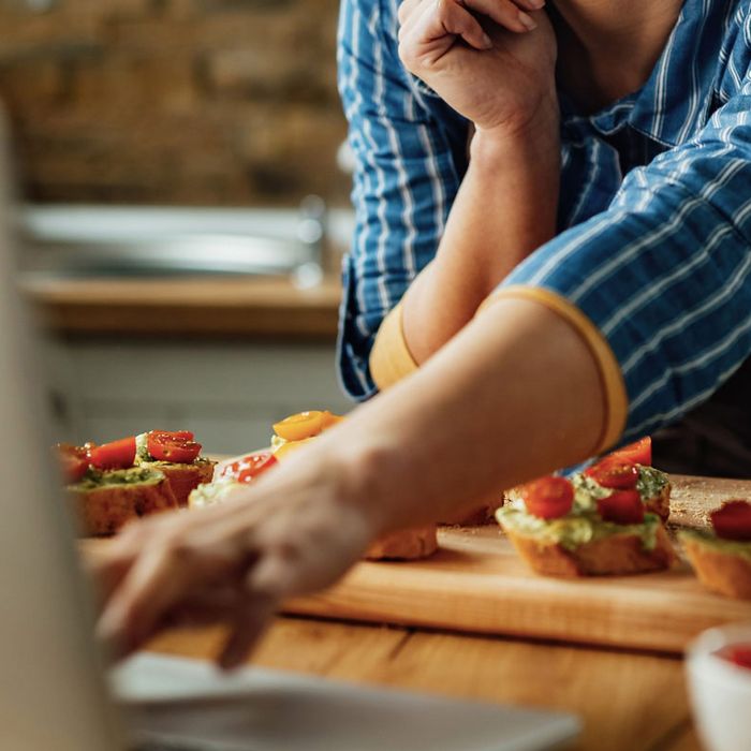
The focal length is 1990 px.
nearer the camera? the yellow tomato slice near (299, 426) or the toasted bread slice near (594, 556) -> The toasted bread slice
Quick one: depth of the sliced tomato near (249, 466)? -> Approximately 100 cm
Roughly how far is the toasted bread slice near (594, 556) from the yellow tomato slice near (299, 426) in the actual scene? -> Approximately 21 cm
